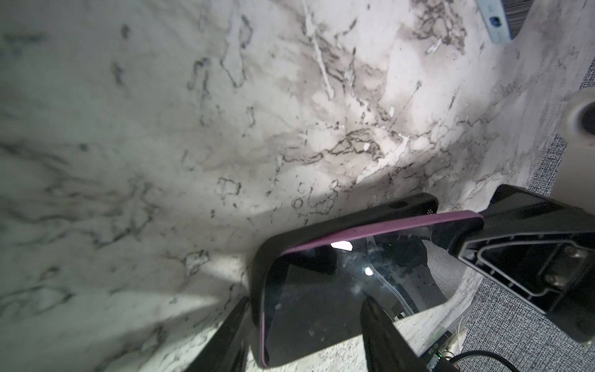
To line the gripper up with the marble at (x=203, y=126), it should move 1 inch left and 3 inches up.
